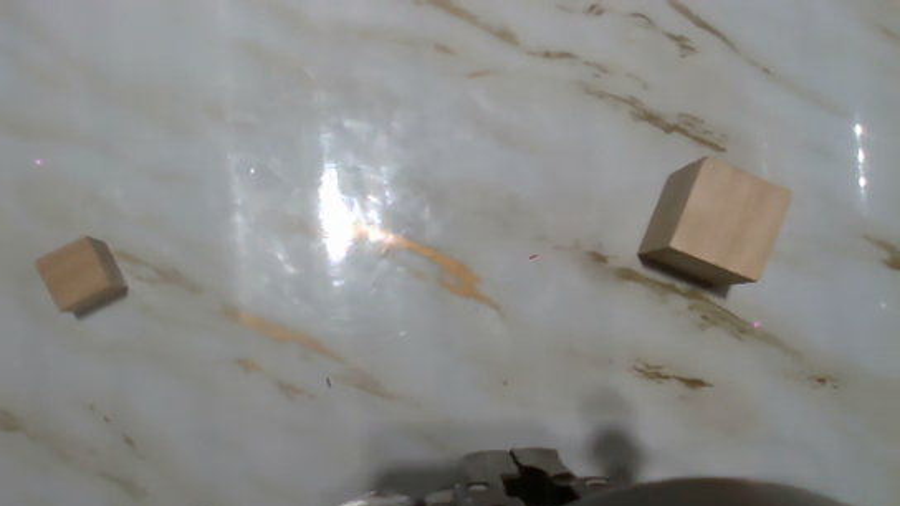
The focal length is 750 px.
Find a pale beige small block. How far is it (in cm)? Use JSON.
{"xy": [715, 222], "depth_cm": 38.1}
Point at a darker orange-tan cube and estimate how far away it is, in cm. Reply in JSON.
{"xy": [81, 275], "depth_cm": 39.1}
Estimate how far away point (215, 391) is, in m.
0.418
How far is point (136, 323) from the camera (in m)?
0.419
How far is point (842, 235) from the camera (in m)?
0.432
